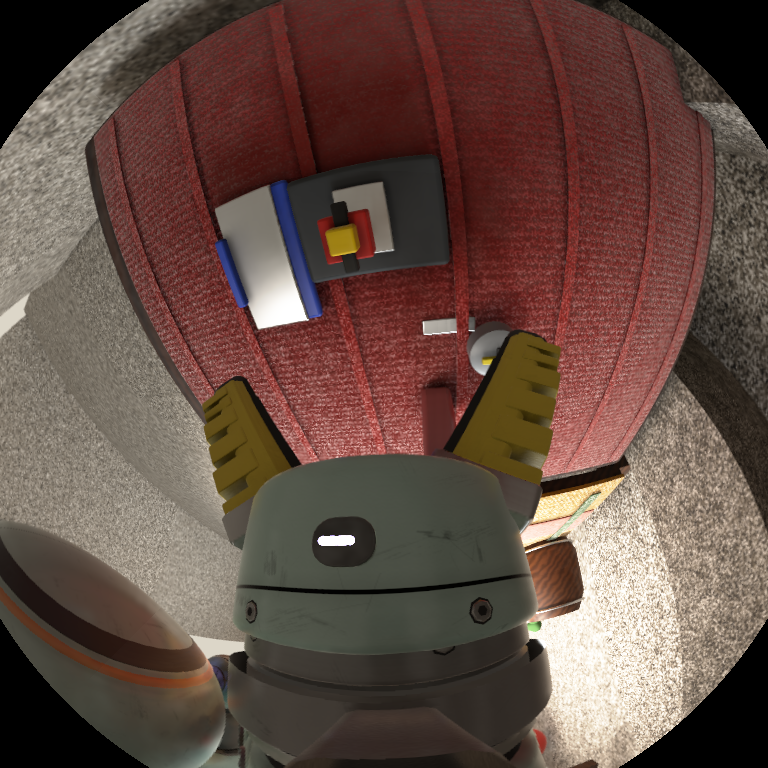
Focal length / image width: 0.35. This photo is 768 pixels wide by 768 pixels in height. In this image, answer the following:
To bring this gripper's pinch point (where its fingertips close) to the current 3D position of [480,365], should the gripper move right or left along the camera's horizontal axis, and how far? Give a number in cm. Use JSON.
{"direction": "right", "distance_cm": 14.3}

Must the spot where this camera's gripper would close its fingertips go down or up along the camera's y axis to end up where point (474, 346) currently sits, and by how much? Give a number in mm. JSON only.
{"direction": "up", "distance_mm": 50}

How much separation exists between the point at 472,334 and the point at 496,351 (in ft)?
0.140

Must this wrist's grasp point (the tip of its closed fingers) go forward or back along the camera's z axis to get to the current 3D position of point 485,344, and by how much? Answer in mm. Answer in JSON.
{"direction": "forward", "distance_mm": 234}

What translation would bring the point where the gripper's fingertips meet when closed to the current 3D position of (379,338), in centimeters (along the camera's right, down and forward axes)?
(-0.4, -7.2, 31.8)

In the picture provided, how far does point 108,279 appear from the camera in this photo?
107.7 centimetres

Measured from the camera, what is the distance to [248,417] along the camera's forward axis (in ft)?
0.284

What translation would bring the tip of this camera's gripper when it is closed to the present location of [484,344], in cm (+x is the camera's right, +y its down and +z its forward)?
(14.1, -5.2, 23.4)

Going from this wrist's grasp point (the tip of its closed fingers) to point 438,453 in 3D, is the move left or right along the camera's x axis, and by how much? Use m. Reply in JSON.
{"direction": "right", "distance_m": 0.016}

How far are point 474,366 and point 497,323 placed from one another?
0.071 metres

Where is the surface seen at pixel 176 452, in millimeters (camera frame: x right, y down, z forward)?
(-2348, 775, 2373)

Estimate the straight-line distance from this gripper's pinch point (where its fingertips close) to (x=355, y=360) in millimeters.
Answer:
346

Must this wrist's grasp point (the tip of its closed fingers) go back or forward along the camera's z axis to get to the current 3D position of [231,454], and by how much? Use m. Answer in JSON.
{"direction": "back", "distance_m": 0.043}

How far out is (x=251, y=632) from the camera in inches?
1.04

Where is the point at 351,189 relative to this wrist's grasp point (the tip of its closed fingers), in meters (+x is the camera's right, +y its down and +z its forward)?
(-0.032, -0.213, 0.127)

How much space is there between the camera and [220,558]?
454.5 cm

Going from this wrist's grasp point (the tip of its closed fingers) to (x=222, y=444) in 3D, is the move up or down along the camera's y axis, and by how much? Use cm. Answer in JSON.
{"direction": "down", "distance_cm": 2.2}

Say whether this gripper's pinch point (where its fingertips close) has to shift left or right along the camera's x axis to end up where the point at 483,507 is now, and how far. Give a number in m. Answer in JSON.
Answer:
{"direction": "right", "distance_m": 0.021}

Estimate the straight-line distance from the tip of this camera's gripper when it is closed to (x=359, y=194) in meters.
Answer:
0.246
